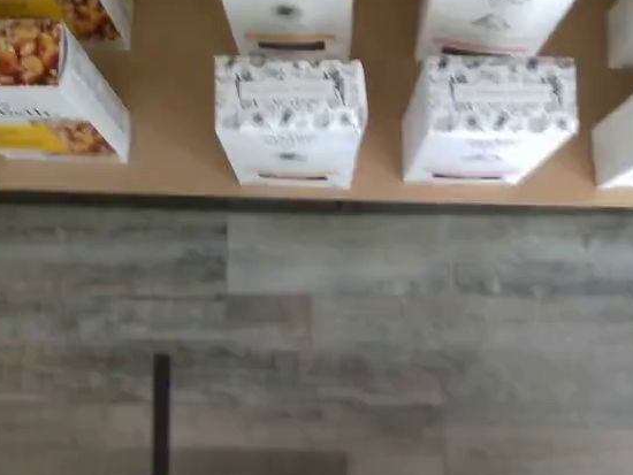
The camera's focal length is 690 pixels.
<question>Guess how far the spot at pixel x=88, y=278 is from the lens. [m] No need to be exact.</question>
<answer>0.81 m</answer>
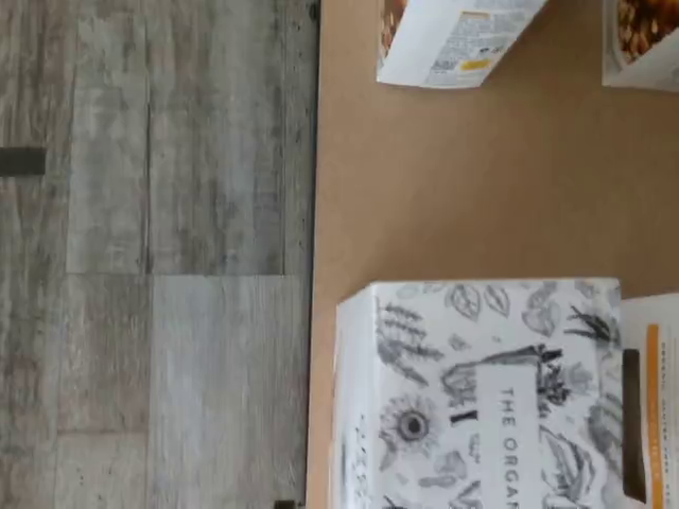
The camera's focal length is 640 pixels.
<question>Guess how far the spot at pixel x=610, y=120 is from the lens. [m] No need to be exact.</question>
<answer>0.36 m</answer>
